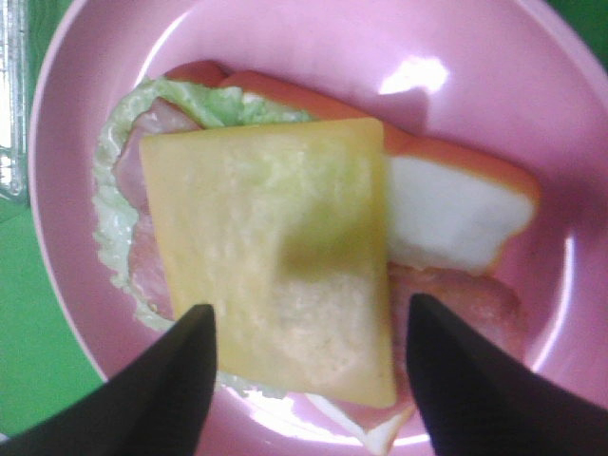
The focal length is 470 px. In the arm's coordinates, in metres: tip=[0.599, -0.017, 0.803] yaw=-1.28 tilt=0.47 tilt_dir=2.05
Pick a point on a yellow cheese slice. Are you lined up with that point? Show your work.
Yellow cheese slice: at (269, 213)
Going straight down, the gripper lands at: (335, 292)
Offset right in the image ≈ -0.022 m
Offset up in the image ≈ 0.019 m
Image right, in the arm's axes = (cos(yaw), sin(yaw)) = (cos(-1.28), sin(-1.28)) = (0.287, -0.958)
Image up, in the arm's axes = (-sin(yaw), cos(yaw)) = (0.958, 0.287)
Move = offset right * image right + offset up * image up = -0.022 * (0.287, -0.958) + 0.019 * (0.958, 0.287) = (0.012, 0.027) m
Goal = tip + move = (0.599, -0.017) + (0.012, 0.027) = (0.611, 0.010) m
Distance to move = sqrt(0.012^2 + 0.027^2) = 0.030 m
Lined up (within 0.02 m)? 0.030 >= 0.02, so no
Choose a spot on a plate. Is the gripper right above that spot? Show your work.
Plate: at (492, 76)
Going straight down, the gripper lands at: (335, 292)
Offset right in the image ≈ 0.029 m
Offset up in the image ≈ 0.057 m
Image right, in the arm's axes = (cos(yaw), sin(yaw)) = (cos(-1.28), sin(-1.28)) = (0.287, -0.958)
Image up, in the arm's axes = (-sin(yaw), cos(yaw)) = (0.958, 0.287)
Move = offset right * image right + offset up * image up = 0.029 * (0.287, -0.958) + 0.057 * (0.958, 0.287) = (0.063, -0.011) m
Goal = tip + move = (0.599, -0.017) + (0.063, -0.011) = (0.662, -0.028) m
Distance to move = sqrt(0.063^2 + (-0.011)^2) = 0.064 m
Lined up (within 0.02 m)? 0.064 >= 0.02, so no
